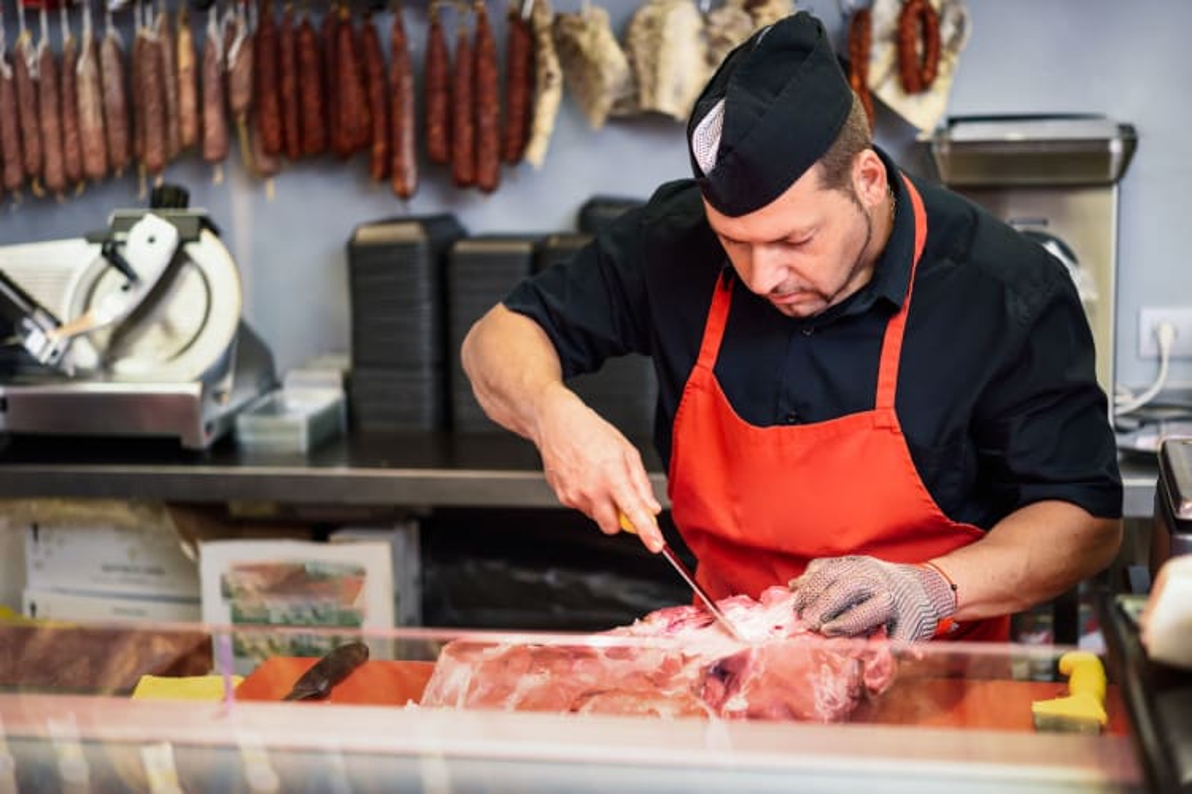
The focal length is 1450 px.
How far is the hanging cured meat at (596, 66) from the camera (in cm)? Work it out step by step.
Opposite edges: (558, 13), (605, 122)
True span ≈ 31.5 cm
Span in the image = √((605 - 558)² + (122 - 13)²) = 119 px
Distance = focal length · true span / span in the image = 1450 · 31.5 / 119 = 383.8 cm
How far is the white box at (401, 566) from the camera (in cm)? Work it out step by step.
Opposite edges: (398, 521), (398, 626)
True span ≈ 27.3 cm
Span in the image = 626 - 521 = 105 px
Distance = focal length · true span / span in the image = 1450 · 27.3 / 105 = 377.0 cm
